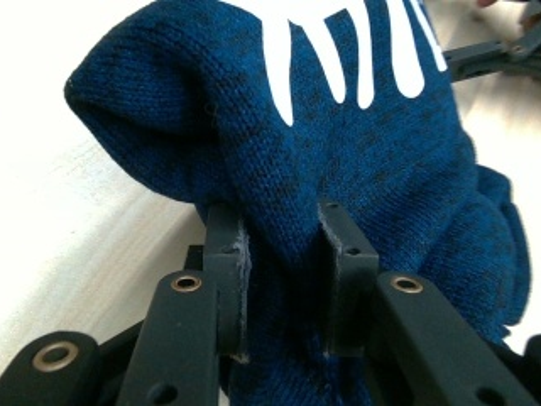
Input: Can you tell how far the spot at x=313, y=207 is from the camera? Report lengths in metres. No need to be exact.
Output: Around 0.09 m.
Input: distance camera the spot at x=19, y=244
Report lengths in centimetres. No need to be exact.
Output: Around 13 cm.
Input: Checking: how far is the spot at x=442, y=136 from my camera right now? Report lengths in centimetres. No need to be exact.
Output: Around 17 cm.
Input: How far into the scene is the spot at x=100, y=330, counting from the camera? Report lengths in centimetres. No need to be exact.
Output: Around 14 cm.
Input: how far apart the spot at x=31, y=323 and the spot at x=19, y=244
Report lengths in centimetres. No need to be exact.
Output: Around 3 cm.
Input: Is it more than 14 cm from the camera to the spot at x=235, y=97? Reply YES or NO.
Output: NO.
